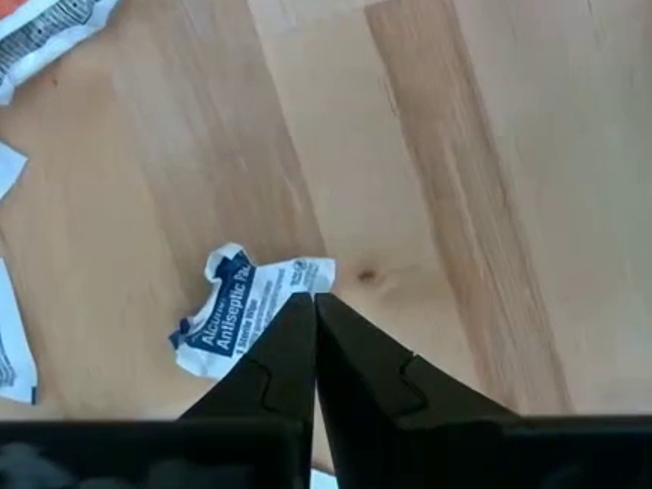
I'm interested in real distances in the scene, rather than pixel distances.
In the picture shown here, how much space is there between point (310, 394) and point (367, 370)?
0.01m

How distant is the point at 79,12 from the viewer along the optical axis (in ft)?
0.40

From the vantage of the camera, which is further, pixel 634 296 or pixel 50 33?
pixel 634 296

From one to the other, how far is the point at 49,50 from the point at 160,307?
77mm

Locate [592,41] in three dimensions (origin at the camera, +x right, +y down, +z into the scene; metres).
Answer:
(0.075, -0.057, 0.144)

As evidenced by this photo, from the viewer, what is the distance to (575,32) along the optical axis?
0.14 m

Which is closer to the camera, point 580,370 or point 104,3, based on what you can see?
point 104,3

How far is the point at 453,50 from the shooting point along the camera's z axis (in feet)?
0.46

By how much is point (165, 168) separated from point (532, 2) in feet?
0.37

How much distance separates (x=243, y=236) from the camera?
0.14 metres

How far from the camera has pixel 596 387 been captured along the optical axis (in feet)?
0.53

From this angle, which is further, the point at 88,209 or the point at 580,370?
the point at 580,370

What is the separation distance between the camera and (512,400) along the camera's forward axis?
15.9 centimetres

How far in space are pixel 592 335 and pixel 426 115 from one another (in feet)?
0.28

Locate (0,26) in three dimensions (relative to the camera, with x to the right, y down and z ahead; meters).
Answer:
(-0.083, -0.056, 0.116)

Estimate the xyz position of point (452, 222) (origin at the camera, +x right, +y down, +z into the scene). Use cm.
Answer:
(3.6, -0.6, 14.8)

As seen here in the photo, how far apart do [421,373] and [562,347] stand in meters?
0.11

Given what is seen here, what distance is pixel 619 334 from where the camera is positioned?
159 mm

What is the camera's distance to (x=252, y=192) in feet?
0.46

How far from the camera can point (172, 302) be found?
14.2cm

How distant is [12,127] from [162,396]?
9.0 cm
